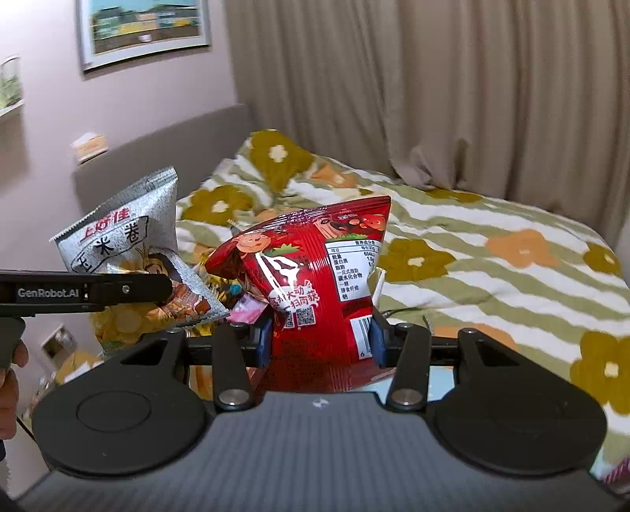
1. Point to a red snack bag. If it isn't there, say 'absent'.
(315, 276)
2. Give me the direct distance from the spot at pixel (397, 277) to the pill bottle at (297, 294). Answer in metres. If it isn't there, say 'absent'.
absent
3. Find the grey headboard. Give the pixel, then the depth in metres. If it isn't there, say 'absent'.
(165, 149), 1.182m
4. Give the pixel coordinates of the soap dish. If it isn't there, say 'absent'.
absent
